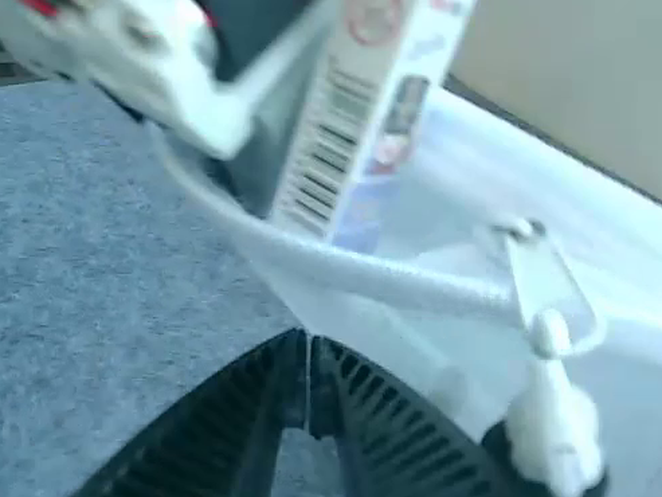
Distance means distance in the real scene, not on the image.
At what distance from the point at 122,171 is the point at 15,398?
0.194 meters

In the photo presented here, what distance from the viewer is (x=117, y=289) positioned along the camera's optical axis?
0.340m

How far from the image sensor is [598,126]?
485 mm

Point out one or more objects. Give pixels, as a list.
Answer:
- box (369, 70)

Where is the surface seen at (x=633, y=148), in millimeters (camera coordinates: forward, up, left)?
(464, 78, -235)

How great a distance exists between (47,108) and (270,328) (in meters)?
0.301

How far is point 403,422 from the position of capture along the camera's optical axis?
0.330 ft

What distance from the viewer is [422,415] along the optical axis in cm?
10.2

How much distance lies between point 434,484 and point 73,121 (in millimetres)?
470

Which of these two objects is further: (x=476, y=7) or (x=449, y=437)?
(x=476, y=7)

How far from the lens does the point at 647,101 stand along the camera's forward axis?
443mm

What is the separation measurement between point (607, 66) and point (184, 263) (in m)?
0.352

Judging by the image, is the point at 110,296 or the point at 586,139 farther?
the point at 586,139

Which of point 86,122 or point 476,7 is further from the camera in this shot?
point 476,7

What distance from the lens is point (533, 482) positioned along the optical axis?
3.49 inches

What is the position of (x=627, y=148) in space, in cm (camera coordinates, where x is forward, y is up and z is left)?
(46.8, 7.9, -23.3)

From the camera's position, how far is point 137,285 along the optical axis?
345 mm

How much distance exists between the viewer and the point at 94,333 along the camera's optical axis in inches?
12.39
